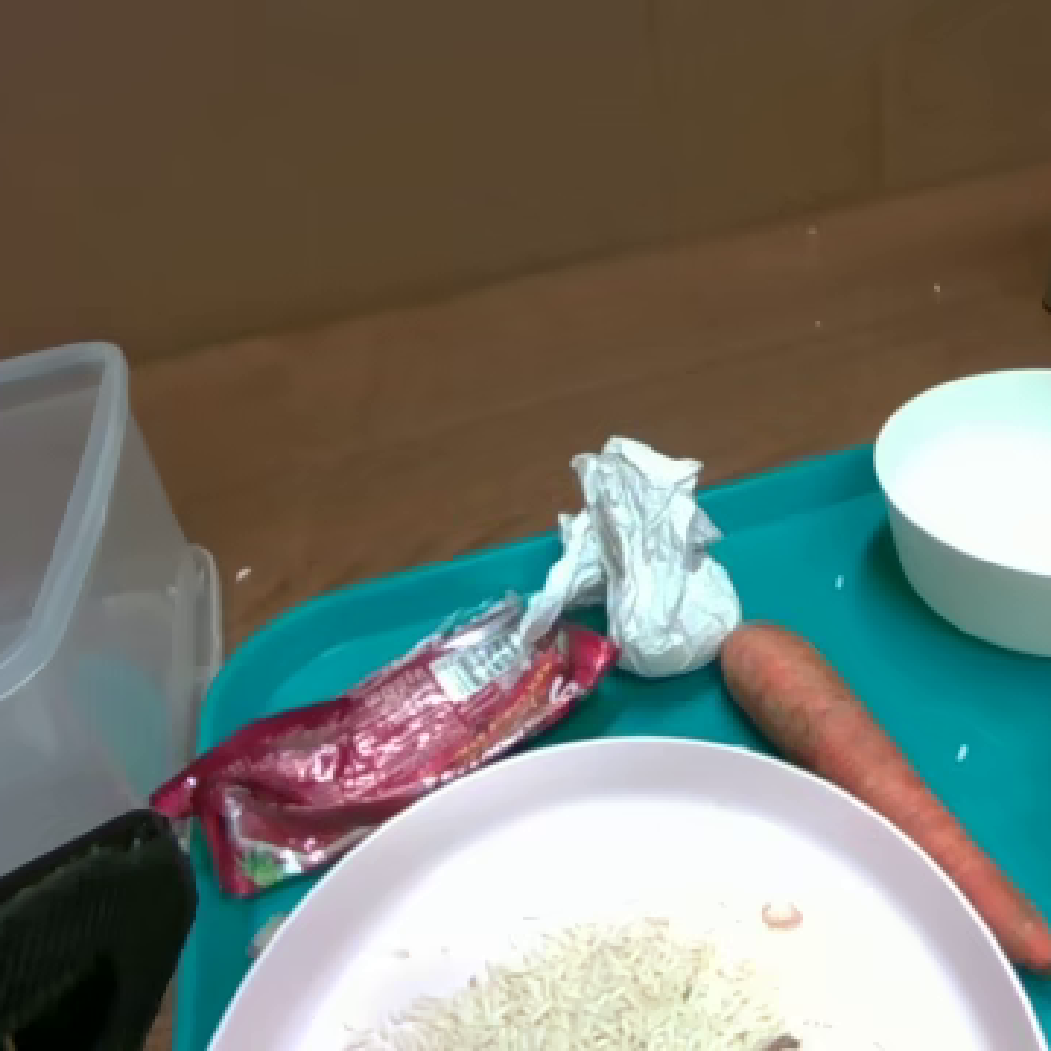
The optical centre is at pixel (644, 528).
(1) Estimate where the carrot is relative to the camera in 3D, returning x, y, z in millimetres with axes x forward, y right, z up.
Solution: 272, 45, -50
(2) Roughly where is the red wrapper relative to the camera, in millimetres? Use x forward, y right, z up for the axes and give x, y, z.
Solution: 272, -91, -69
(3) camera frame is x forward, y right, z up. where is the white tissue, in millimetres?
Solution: 299, -2, -11
